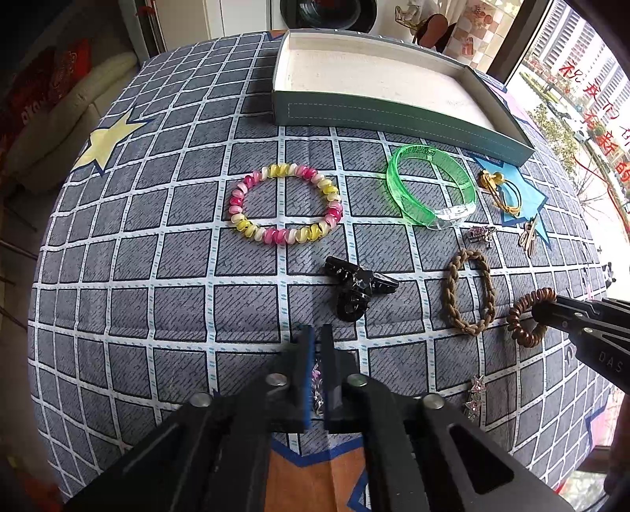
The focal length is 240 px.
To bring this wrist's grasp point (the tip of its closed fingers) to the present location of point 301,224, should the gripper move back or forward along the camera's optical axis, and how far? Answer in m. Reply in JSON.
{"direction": "forward", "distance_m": 0.020}

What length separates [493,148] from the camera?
7.16 inches

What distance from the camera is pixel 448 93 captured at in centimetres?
22.7

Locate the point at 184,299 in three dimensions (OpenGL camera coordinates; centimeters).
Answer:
(-8.0, -1.8, -12.9)

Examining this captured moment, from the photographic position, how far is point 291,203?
15.4 cm

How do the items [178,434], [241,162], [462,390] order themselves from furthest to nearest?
1. [241,162]
2. [462,390]
3. [178,434]

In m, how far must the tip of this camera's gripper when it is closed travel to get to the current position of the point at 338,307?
0.018

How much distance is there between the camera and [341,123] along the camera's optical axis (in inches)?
7.00

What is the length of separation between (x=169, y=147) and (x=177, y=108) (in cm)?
7.0

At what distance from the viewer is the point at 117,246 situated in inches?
5.36

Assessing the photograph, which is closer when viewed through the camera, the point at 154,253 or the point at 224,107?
the point at 154,253

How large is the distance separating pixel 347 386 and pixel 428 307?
0.286 feet

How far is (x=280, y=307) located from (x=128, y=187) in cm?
16.9

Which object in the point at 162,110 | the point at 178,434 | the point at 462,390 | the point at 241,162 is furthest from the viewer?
the point at 162,110

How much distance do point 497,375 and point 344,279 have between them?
13.5 cm

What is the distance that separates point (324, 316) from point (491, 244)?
0.146m

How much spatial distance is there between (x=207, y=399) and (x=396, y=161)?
17.7 cm

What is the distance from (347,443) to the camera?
11.1 centimetres

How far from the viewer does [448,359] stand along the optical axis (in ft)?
0.422

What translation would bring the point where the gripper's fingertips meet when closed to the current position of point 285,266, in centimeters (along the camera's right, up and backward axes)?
(-1.9, 3.7, -1.0)

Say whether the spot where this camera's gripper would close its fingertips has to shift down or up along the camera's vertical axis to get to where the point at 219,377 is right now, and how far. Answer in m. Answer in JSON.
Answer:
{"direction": "down", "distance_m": 0.025}

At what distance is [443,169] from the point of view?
179 mm

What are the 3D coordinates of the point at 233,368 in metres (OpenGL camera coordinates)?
(-0.046, -0.054, -0.120)

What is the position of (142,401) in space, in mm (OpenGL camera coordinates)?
(-110, -83, -106)

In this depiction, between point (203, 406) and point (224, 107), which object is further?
point (224, 107)

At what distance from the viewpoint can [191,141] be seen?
0.170 meters

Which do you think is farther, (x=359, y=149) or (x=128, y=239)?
(x=359, y=149)
